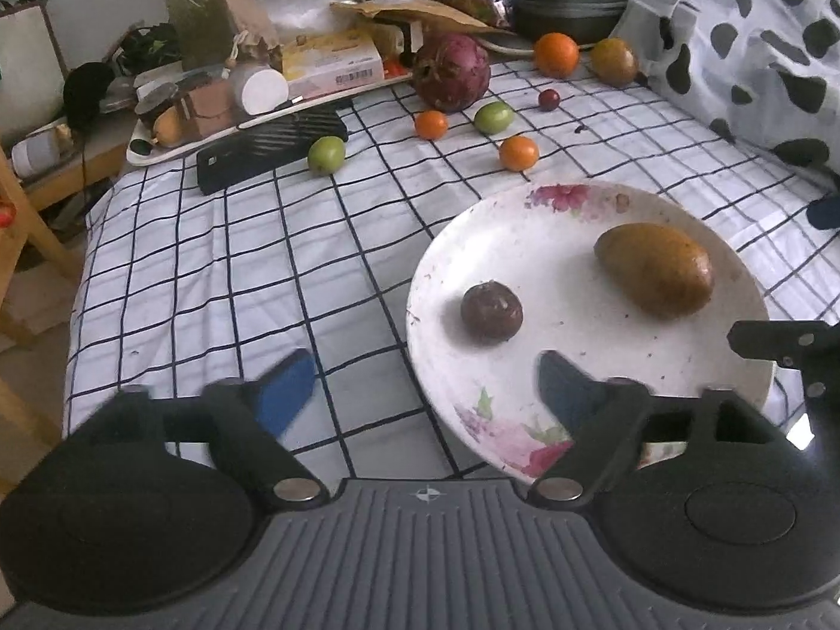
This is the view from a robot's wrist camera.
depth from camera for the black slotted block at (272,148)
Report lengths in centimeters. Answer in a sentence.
From where the picture was taken, the black slotted block at (272,148) is about 38.0 centimeters away.
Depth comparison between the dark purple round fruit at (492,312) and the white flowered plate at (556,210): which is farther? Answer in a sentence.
For the dark purple round fruit at (492,312) versus the white flowered plate at (556,210), the deeper object is the white flowered plate.
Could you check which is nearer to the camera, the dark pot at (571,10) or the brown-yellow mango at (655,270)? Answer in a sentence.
Comparing the dark pot at (571,10) with the brown-yellow mango at (655,270), the nearer to the camera is the brown-yellow mango.
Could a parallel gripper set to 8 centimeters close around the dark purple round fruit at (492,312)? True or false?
True
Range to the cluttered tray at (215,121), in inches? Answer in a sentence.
The estimated depth of the cluttered tray at (215,121) from the camera is 15.7 inches.
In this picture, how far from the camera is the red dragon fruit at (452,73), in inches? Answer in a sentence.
The distance from the camera to the red dragon fruit at (452,73) is 14.6 inches.
